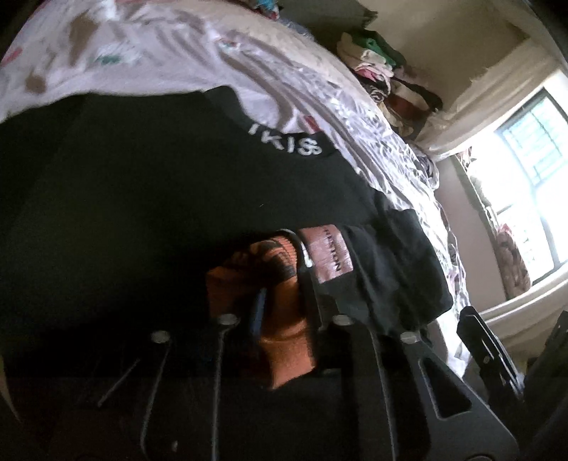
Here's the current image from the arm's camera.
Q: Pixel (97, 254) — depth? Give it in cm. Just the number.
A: 7.6
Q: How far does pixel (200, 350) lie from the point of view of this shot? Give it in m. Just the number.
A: 0.063
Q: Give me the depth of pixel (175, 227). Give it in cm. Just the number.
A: 10.9
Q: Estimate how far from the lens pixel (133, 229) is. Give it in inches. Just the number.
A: 3.7
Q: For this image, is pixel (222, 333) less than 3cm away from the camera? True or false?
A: False
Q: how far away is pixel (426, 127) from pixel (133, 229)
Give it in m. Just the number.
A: 2.129
